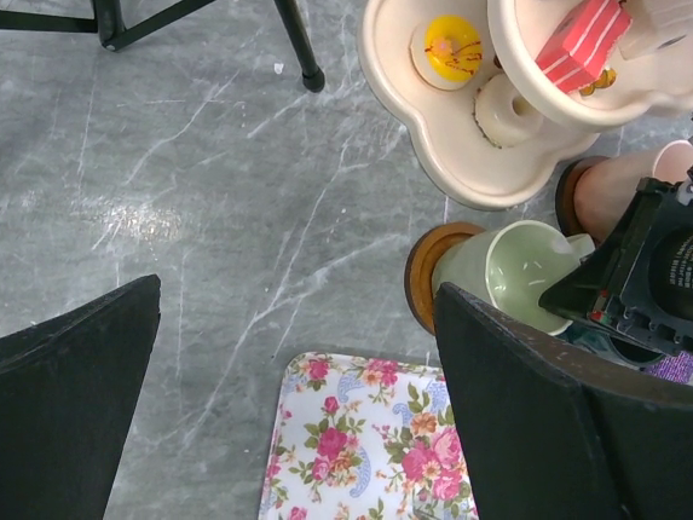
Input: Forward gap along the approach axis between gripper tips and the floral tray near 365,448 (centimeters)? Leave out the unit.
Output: 3.1
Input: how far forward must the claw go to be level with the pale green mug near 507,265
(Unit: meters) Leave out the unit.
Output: 0.149
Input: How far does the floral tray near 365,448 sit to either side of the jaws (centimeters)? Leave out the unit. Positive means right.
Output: 4.9
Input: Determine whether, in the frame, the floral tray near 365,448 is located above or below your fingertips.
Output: below
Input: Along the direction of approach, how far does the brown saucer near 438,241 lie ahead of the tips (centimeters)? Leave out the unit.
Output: 18.6
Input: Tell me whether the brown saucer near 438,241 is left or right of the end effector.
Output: right
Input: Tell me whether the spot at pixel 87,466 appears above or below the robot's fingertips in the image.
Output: below
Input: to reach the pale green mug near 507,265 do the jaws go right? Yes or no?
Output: yes
